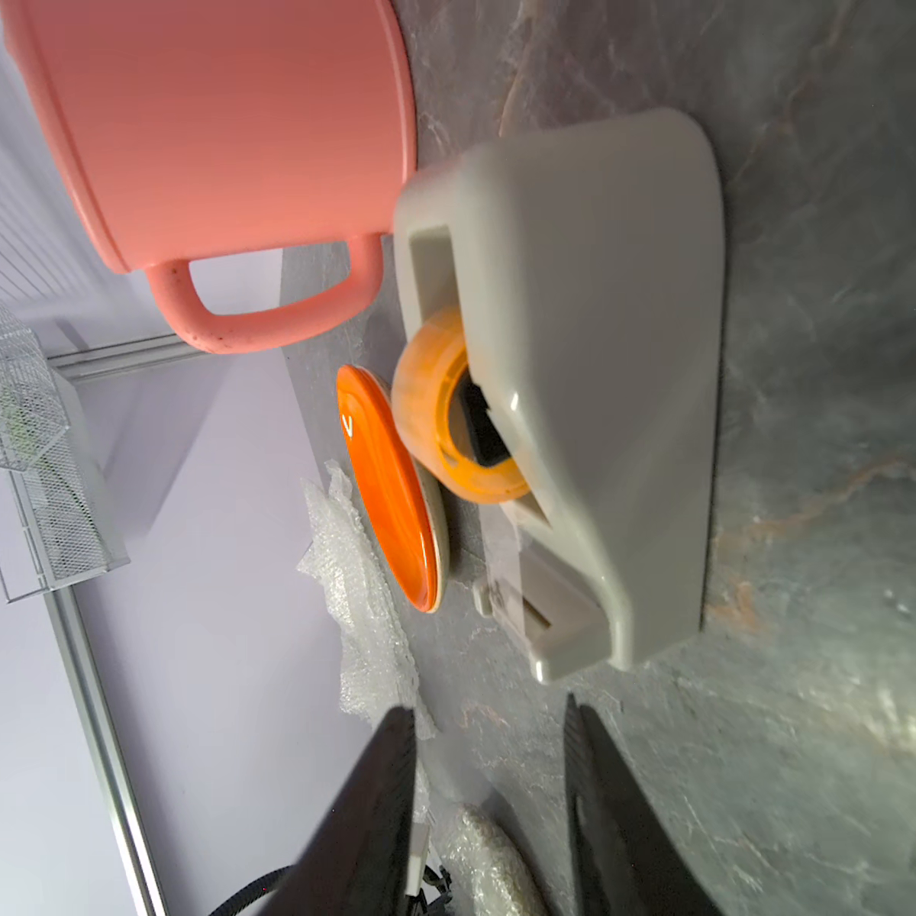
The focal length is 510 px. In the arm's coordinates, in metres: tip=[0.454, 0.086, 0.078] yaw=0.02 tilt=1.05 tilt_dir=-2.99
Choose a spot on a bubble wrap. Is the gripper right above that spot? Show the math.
Bubble wrap: at (482, 860)
Where the gripper would land: (698, 611)
Error right in the image ≈ -0.082 m
Error up in the image ≈ -0.310 m
Image right, in the arm's axes = (cos(yaw), sin(yaw)) = (cos(0.02), sin(0.02)) = (1.000, 0.020)
Image up, in the arm's axes = (-sin(yaw), cos(yaw)) = (-0.020, 1.000)
Move = error right * image right + error up * image up = -0.082 * (1.000, 0.020) + (-0.310) * (-0.020, 1.000) = (-0.076, -0.312) m
Goal = tip + move = (0.454, 0.086) + (-0.076, -0.312) = (0.378, -0.226) m
Distance to move = sqrt((-0.076)^2 + (-0.312)^2) = 0.321 m
Lined up (within 0.02 m)? 0.321 >= 0.02, so no
